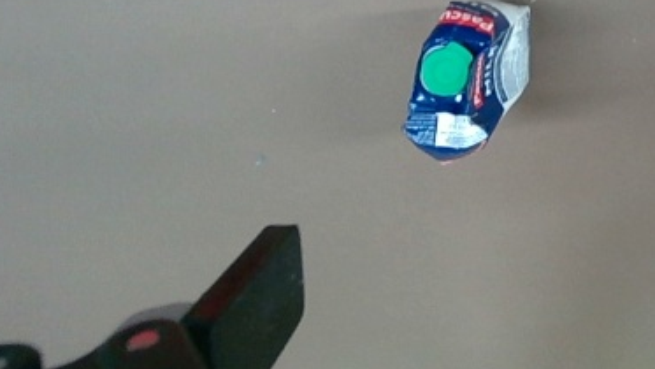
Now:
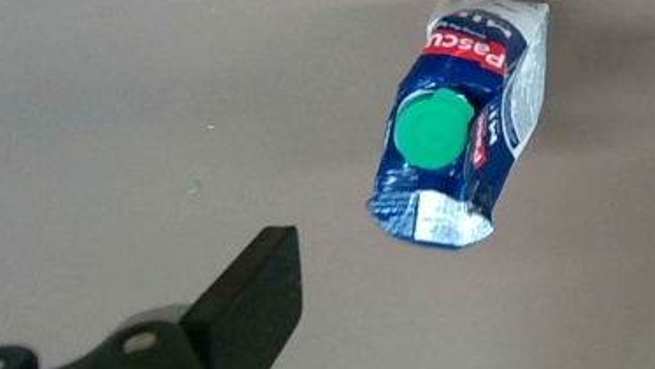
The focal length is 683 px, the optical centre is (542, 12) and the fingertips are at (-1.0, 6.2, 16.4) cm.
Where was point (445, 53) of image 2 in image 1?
[452, 22]
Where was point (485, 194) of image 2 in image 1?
[483, 123]
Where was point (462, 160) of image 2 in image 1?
[466, 90]
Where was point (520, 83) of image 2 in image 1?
[507, 58]
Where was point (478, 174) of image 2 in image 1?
[477, 110]
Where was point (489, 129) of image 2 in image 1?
[484, 81]
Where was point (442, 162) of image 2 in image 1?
[452, 91]
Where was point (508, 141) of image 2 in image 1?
[499, 97]
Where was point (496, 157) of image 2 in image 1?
[490, 105]
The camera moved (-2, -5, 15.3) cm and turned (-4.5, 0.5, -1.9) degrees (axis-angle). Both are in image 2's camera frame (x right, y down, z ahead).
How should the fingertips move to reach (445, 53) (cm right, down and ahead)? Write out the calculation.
Same point in image 1: (452, 22)
Lens distortion: small
Without the rotation = (452, 22) rotated by (4.5, -0.5, 1.9) degrees = (446, -35)
Parallax in y = -35 - 53 = -88 px
Pixels from centre = -35 - 12 = -47 px
Depth = (focal length * move down - pixels from centre * move ahead) / parallax = (683 * (-5) - (-47) * 15.3) / (-88) = (-3415 - (-719.1)) / (-88) = -2695.9 / (-88) = 30.6 cm
Right of the camera = (x - centre x) * depth / focal length = (445 - 542) * 30.6 / 683 = -4.3 cm
Down from the camera = (y - centre y) * depth / focal length = (53 - 12) * 30.6 / 683 = 1.8 cm
From the fingertips = (right, down, depth) - fingertips = (-4.3, 1.8, 30.6) - (-1.0, 6.2, 16.4) = (-3.3, -4.4, 14.2) cm
Between the fingers? no
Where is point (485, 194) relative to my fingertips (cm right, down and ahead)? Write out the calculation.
Same point in image 1: (483, 123)
Lens distortion: small
Without the rotation = (483, 123) rotated by (4.5, -0.5, 1.9) degrees = (475, 67)
Parallax in y = 67 - 194 = -127 px
Pixels from centre = 67 - 12 = 55 px
Depth = (focal length * move down - pixels from centre * move ahead) / parallax = (683 * (-5) - 55 * 15.3) / (-127) = (-3415 - 841.5) / (-127) = -4256.5 / (-127) = 33.5 cm
Right of the camera = (x - centre x) * depth / focal length = (485 - 542) * 33.5 / 683 = -2.8 cm
Down from the camera = (y - centre y) * depth / focal length = (194 - 12) * 33.5 / 683 = 8.9 cm
From the fingertips = (right, down, depth) - fingertips = (-2.8, 8.9, 33.5) - (-1.0, 6.2, 16.4) = (-1.8, 2.7, 17.1) cm
Between the fingers? no
